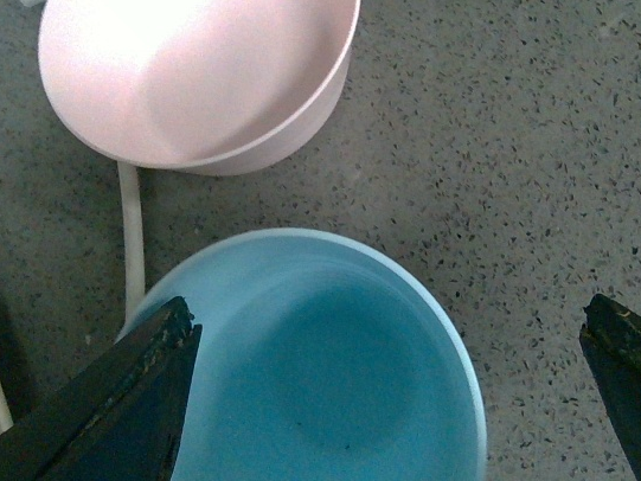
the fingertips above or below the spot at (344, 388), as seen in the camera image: Above.
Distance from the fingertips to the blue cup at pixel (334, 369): 3 inches.
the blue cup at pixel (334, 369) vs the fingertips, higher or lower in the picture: Lower.
